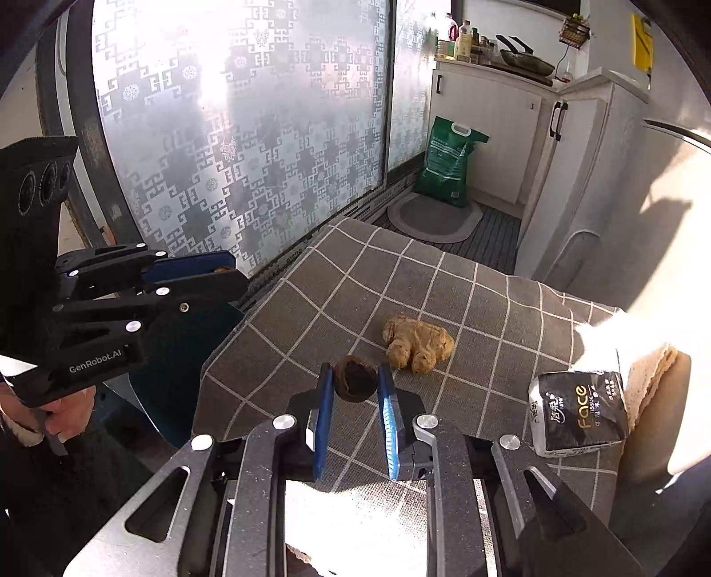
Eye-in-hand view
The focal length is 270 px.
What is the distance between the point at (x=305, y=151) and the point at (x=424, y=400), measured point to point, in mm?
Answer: approx. 665 mm
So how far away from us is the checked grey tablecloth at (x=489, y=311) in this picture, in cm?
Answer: approx. 18.9 cm
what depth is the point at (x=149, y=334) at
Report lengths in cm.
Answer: approx. 9.0 cm
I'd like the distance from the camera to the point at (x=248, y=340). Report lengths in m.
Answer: approx. 0.157 m
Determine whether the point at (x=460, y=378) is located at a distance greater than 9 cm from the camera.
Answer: yes
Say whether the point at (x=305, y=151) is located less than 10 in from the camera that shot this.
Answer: no
